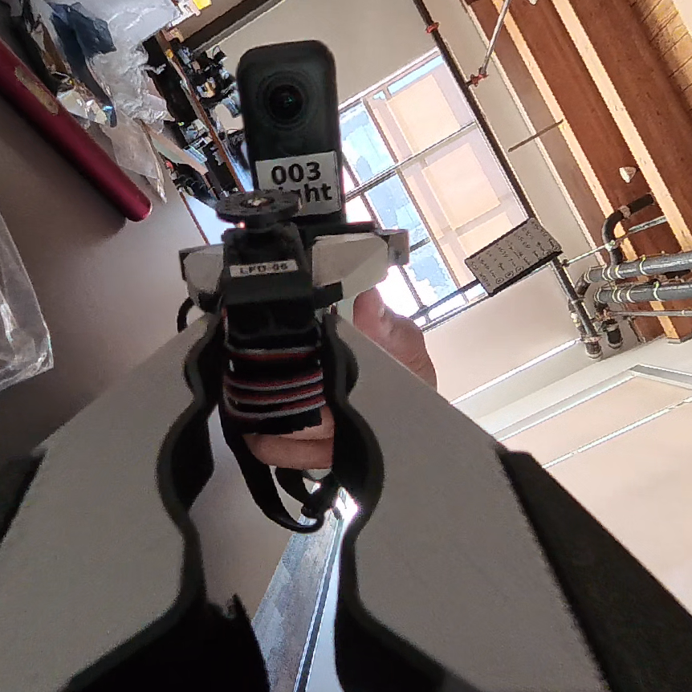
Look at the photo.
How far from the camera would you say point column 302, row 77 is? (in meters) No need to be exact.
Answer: Estimated at 0.30m.
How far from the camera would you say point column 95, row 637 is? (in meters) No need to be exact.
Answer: Estimated at 0.06m.
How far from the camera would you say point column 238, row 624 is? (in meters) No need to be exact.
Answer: Estimated at 0.28m.
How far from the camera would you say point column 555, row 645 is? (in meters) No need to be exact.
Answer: Estimated at 0.07m.
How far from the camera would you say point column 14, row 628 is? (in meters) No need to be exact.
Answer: Estimated at 0.06m.
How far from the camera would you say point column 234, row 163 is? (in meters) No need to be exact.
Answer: Estimated at 4.32m.
